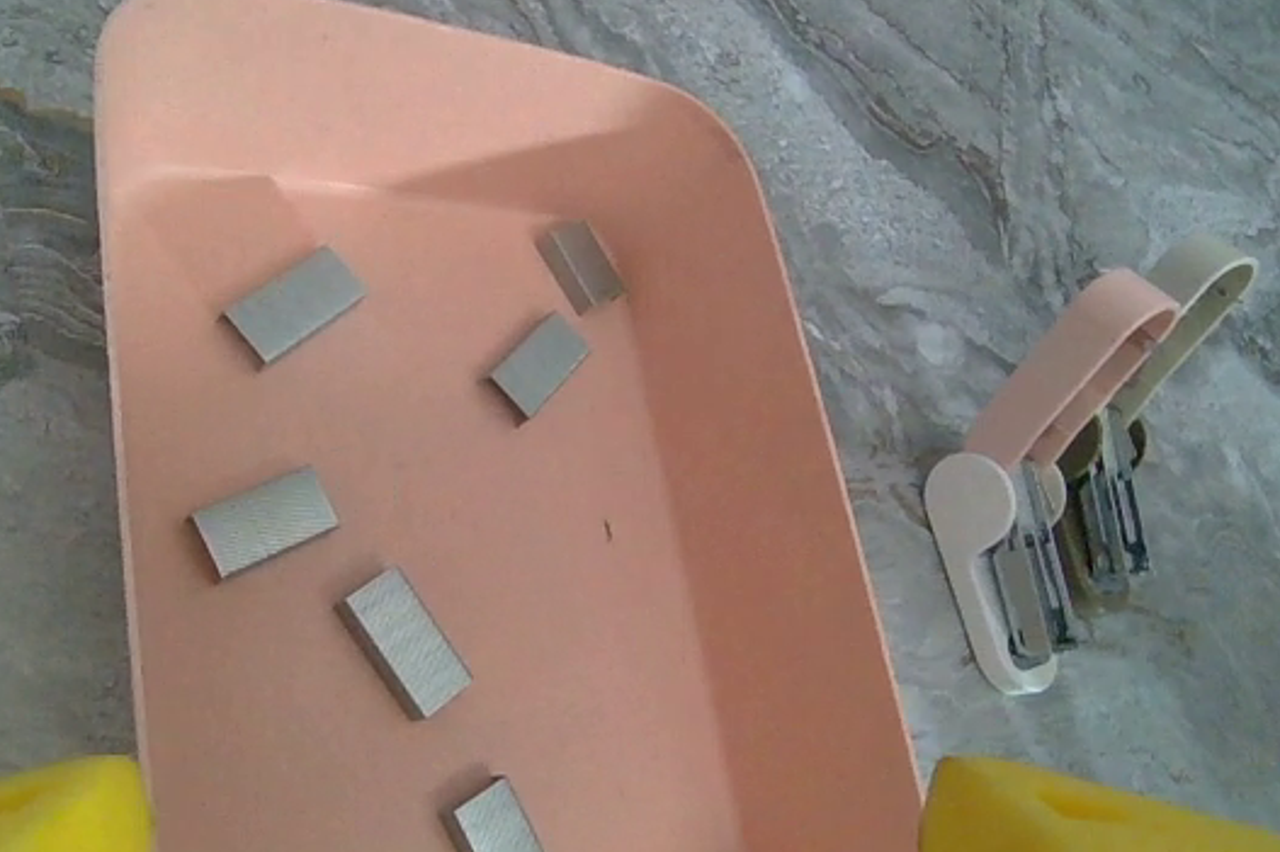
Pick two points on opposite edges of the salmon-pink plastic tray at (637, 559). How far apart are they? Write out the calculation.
Actual size ≈ 13.1 cm
Edges: (125, 538), (842, 482)
Size in pixels = sqrt((842 - 125)^2 + (538 - 482)^2) = 719 px
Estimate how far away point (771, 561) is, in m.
0.195
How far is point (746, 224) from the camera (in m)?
0.202
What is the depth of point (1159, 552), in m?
0.322
